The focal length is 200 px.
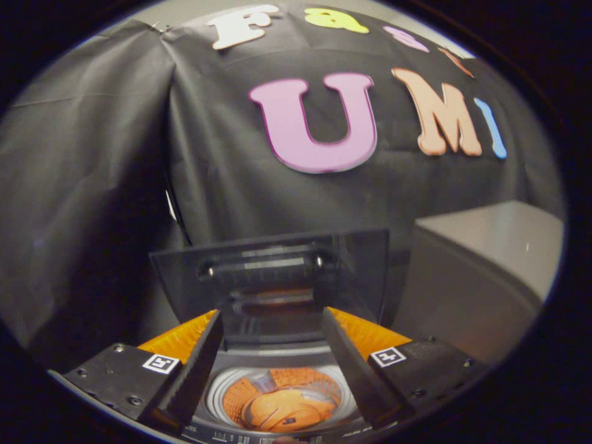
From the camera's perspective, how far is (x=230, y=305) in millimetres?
287

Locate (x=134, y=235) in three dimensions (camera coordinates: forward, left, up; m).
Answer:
(0.321, 0.333, -0.030)

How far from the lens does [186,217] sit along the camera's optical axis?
1.646ft

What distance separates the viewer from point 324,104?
16.59 inches

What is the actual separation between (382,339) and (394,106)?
0.561 m

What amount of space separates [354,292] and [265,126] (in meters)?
0.468

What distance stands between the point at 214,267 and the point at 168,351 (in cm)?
20.6

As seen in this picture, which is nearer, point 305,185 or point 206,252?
point 206,252

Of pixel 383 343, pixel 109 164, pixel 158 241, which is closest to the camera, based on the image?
pixel 383 343

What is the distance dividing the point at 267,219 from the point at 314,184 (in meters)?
0.163

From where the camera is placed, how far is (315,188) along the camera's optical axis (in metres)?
0.496

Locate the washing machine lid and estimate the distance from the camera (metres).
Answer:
(269, 272), 0.273 metres

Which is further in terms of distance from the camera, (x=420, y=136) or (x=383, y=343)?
(x=420, y=136)

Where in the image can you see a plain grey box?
[485,272]

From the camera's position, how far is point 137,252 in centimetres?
33.0

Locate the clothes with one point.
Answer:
(280, 409)

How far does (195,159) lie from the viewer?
46.7cm

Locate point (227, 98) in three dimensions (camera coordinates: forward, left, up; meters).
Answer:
(0.424, 0.171, 0.383)

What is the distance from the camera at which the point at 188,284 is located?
27.5 centimetres

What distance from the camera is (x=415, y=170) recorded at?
0.450 meters
